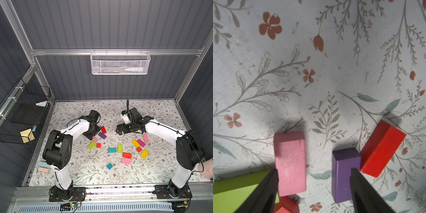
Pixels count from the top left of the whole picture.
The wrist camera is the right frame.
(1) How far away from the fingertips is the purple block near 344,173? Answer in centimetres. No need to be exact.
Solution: 5
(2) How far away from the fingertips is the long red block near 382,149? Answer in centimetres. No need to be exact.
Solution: 9
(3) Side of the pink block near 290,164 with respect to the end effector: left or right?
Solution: left
